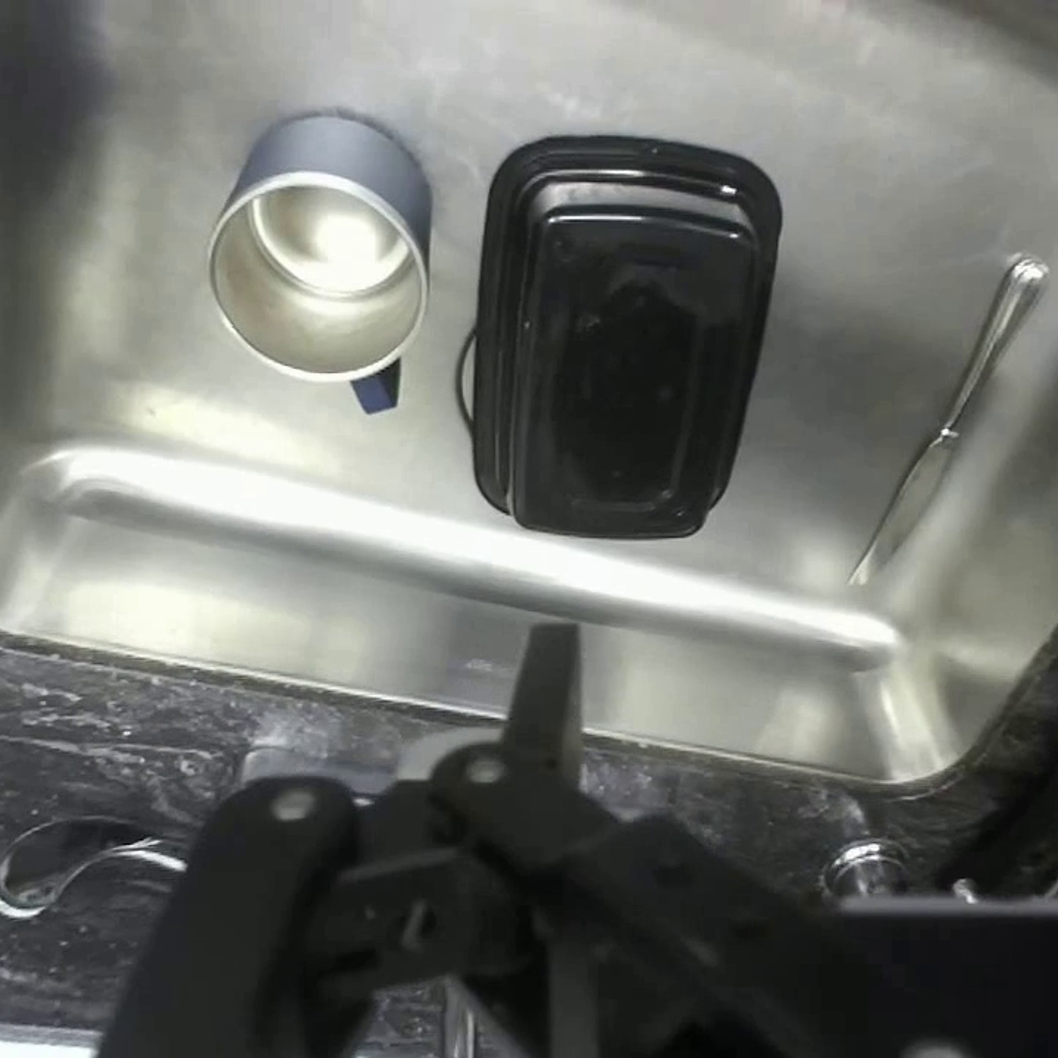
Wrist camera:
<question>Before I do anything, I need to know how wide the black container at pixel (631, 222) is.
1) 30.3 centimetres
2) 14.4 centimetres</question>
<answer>2</answer>
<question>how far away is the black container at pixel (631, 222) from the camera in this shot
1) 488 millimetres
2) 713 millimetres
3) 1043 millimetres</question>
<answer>1</answer>
